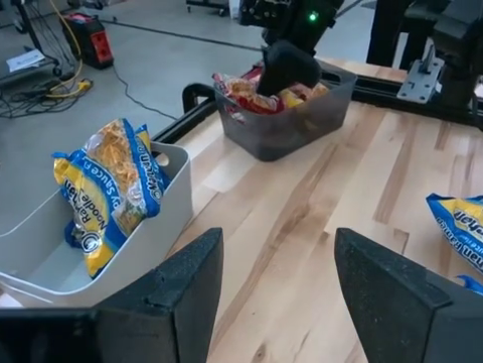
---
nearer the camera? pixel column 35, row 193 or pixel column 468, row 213 Pixel column 468, row 213.
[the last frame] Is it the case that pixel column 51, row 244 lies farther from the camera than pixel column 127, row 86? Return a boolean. False
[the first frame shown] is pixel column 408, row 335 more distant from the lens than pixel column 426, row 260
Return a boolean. False
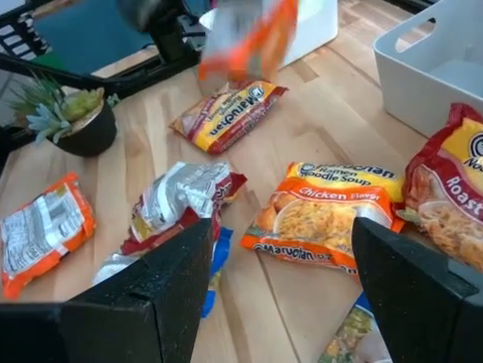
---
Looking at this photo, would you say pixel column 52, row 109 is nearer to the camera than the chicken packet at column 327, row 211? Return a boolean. False
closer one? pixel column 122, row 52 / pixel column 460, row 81 Pixel column 460, row 81.
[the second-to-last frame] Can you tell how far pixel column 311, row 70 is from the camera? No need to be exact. 37 cm.
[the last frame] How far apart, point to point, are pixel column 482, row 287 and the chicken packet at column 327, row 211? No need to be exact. 20 cm.
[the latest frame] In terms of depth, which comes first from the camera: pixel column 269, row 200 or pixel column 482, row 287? Pixel column 482, row 287.
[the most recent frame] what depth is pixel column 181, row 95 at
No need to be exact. 55 cm.
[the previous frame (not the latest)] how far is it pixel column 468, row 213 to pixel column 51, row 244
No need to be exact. 44 cm.
